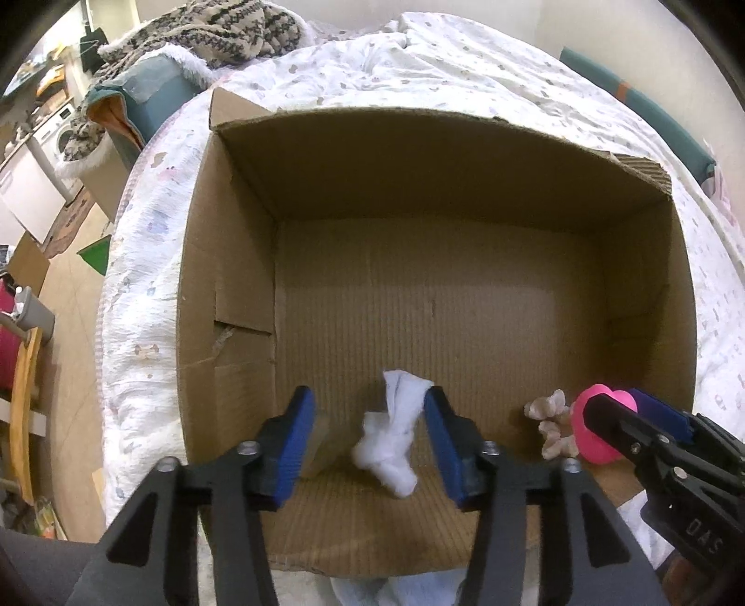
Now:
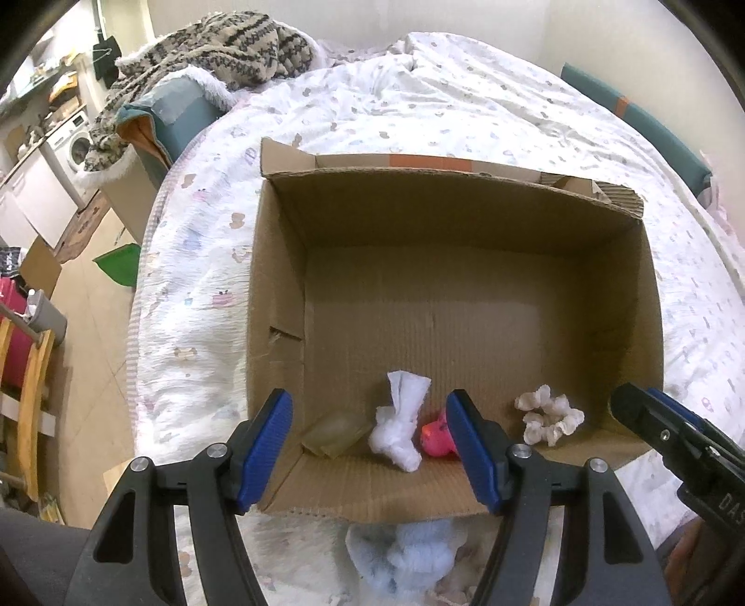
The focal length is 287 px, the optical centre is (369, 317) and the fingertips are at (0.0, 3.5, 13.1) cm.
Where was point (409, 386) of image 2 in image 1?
[407, 389]
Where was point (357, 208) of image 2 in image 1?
[334, 166]
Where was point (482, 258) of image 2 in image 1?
[488, 234]
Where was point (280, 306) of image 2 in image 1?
[232, 294]
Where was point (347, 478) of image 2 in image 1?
[326, 505]
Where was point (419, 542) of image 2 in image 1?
[417, 590]
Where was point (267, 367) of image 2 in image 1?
[209, 375]
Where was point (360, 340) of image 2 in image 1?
[344, 332]
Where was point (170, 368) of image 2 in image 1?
[131, 368]
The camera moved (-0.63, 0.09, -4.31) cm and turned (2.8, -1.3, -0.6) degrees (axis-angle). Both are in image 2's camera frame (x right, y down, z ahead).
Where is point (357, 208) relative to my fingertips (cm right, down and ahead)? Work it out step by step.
In image 1: (334, 166)
Lens distortion: too large to triangulate
Estimated depth ≈ 17.4 cm
Right of the camera ≈ -0.7 cm
Down from the camera ≈ -7.0 cm
From the fingertips = (right, down, depth) - fingertips = (-0.7, -7.0, 17.4) - (0.0, 3.5, 13.1) = (-0.7, -10.5, 4.3) cm
Between the fingers? no
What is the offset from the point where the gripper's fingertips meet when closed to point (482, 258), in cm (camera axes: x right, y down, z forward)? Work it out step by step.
In image 1: (488, 234)
Lens distortion: too large to triangulate
Estimated depth ≈ 23.6 cm
Right of the camera ≈ 10.0 cm
Down from the camera ≈ -5.1 cm
From the fingertips = (right, down, depth) - fingertips = (10.0, -5.1, 23.6) - (0.0, 3.5, 13.1) = (10.0, -8.6, 10.5) cm
Between the fingers? no
